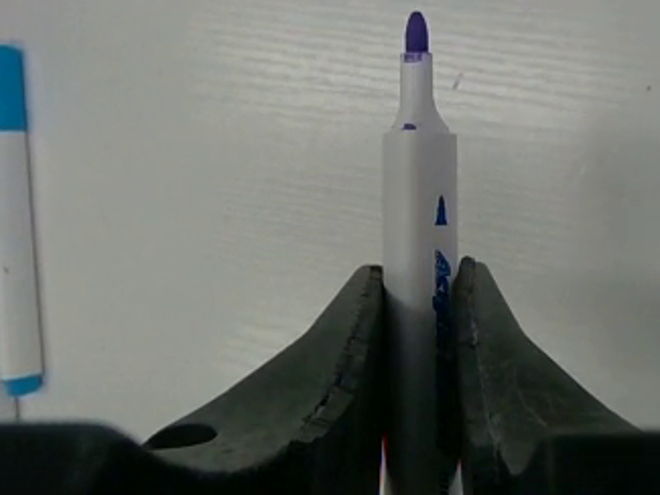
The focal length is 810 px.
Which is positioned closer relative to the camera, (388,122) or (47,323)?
(388,122)

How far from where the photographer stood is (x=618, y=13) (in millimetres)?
204

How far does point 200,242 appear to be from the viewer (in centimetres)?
27.0

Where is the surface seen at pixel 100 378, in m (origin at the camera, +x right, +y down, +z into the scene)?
(-0.077, 0.044, 0.292)

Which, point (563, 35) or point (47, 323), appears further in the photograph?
point (47, 323)

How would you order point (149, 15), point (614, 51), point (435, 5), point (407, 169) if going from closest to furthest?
point (407, 169) → point (614, 51) → point (435, 5) → point (149, 15)

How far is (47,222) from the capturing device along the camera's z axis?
11.66 inches

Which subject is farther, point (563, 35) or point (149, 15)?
point (149, 15)

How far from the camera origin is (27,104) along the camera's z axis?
297mm

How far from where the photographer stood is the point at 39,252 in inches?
11.75

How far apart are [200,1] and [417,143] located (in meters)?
0.164

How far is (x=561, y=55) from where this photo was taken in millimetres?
212

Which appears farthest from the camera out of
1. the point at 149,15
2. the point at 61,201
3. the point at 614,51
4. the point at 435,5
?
the point at 61,201

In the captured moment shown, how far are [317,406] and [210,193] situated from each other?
187mm

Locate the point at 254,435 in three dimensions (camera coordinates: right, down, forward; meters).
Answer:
(-0.007, 0.017, 0.078)

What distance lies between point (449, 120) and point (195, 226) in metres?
0.092

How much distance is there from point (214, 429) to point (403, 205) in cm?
5.4

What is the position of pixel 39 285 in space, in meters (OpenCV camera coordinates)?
(-0.100, 0.012, 0.299)

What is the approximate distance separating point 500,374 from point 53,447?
0.206ft

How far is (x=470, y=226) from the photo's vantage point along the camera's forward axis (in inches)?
8.99

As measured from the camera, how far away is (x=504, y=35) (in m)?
0.219

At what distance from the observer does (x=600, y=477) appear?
0.108 feet

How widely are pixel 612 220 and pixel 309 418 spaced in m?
0.152
